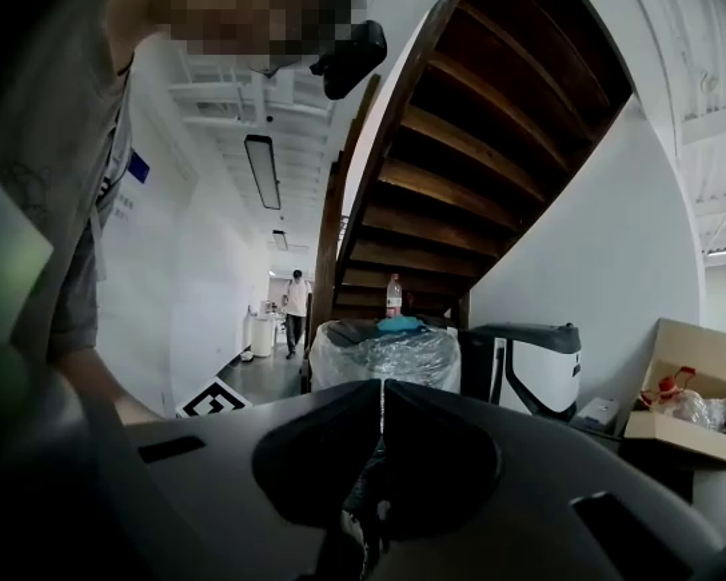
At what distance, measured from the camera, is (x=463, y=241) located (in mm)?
1294

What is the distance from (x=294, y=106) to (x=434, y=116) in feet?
2.900

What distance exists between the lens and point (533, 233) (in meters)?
1.150

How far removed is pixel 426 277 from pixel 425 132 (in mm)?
1204

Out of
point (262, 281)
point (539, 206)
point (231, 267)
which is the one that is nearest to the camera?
point (539, 206)

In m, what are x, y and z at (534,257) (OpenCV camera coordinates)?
(1.246, -0.240, 1.159)

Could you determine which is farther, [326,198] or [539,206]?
[326,198]

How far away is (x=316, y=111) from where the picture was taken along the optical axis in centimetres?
102.8

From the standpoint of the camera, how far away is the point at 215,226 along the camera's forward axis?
78.10 inches

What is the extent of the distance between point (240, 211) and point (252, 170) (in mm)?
1373

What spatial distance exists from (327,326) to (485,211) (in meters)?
1.152

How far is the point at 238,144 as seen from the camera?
5.179 ft

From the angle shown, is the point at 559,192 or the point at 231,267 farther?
the point at 231,267

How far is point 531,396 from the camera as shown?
2.289 ft

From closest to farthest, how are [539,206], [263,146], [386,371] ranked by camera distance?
[386,371] < [539,206] < [263,146]

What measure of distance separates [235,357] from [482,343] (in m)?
3.608

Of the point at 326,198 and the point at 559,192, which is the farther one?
the point at 326,198

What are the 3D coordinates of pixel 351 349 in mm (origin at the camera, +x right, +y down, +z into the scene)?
(-39, 193, 651)

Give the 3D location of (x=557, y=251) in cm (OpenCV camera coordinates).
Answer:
(130.6, -25.8, 99.3)

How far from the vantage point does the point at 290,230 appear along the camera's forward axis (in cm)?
380.3

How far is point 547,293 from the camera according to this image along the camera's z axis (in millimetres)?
1070

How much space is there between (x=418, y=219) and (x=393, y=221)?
18.0 cm

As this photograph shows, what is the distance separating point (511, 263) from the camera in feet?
4.423
